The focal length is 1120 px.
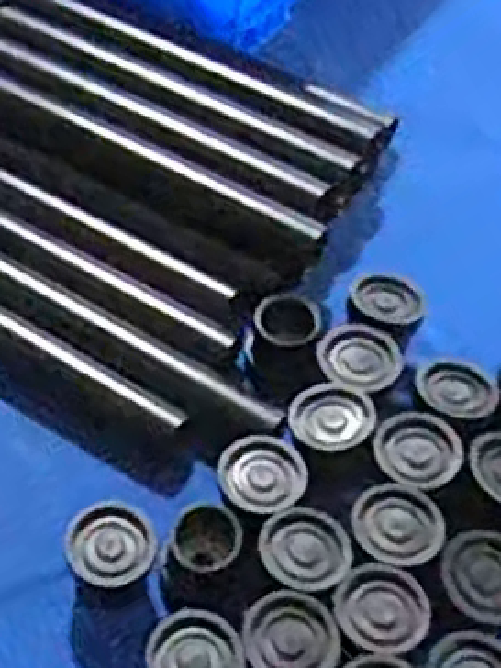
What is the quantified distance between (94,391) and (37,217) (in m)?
0.111

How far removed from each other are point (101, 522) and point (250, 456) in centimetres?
6.7

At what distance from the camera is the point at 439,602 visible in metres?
0.434

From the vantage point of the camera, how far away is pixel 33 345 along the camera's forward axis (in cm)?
51.1

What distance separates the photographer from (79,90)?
584mm

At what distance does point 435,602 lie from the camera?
1.426ft

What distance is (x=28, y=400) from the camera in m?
0.505

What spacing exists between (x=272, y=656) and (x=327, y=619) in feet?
0.084

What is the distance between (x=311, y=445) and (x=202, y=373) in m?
0.061

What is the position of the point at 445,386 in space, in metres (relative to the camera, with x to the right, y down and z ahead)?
(0.082, 0.022, 0.492)

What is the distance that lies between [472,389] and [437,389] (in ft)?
0.051

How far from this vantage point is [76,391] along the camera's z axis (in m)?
0.504

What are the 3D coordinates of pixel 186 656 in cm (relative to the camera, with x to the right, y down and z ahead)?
(-2.4, 11.9, 41.4)

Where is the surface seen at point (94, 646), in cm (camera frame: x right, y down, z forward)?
(-6.3, 12.6, 44.7)

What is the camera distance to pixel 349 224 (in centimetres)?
57.5

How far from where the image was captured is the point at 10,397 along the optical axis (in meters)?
0.507

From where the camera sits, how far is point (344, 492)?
18.13 inches
